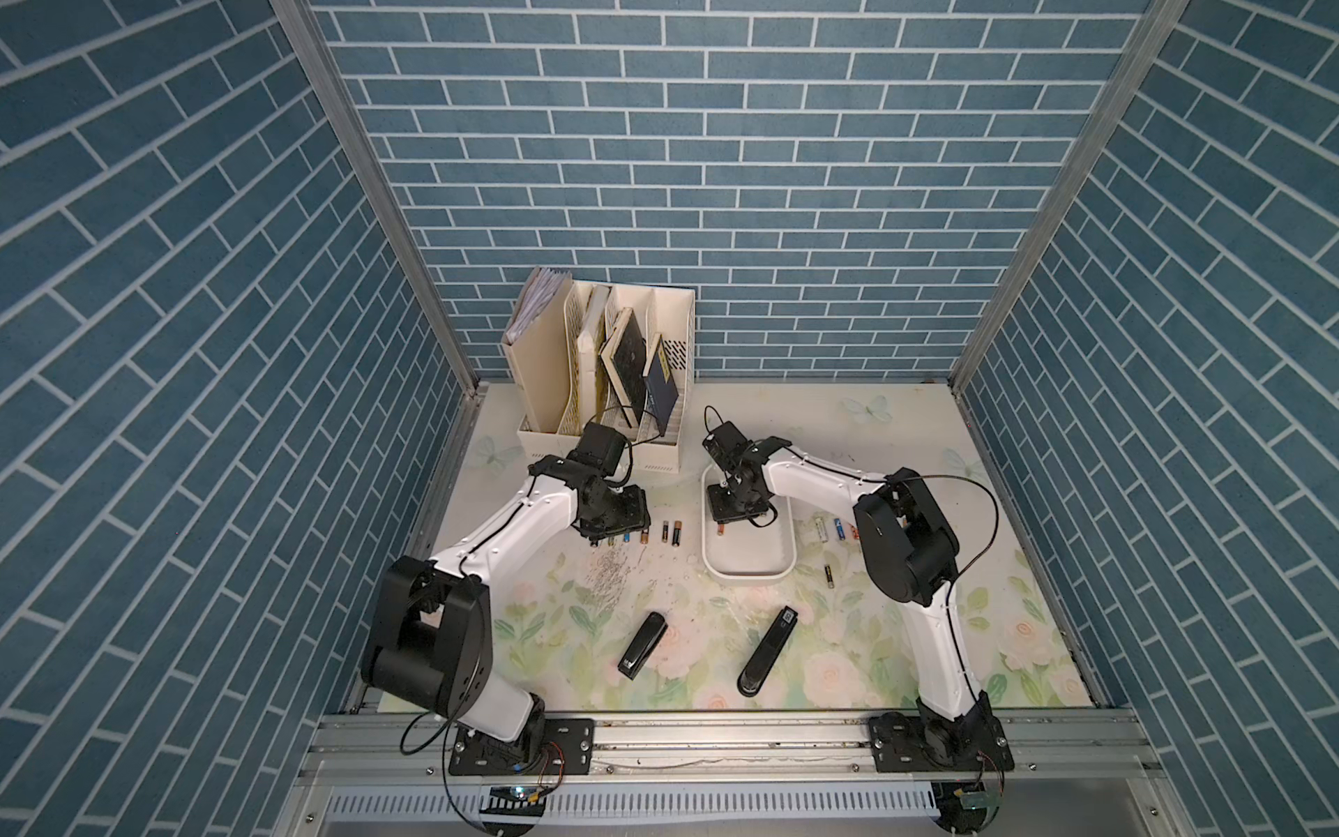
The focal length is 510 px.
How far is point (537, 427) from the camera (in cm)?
101.3
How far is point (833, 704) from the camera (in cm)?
79.2
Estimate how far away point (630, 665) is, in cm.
79.8
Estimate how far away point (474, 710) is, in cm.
47.8
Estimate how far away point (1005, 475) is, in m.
1.110
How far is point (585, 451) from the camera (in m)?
0.710
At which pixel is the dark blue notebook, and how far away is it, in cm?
(663, 396), 111.8 cm
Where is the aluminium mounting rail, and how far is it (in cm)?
(675, 751), 76.5 cm
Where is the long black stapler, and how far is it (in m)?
(758, 664), 0.788 m
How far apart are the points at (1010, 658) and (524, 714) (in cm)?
75.6
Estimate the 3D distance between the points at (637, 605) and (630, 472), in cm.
27.1
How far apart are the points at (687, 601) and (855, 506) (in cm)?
43.3
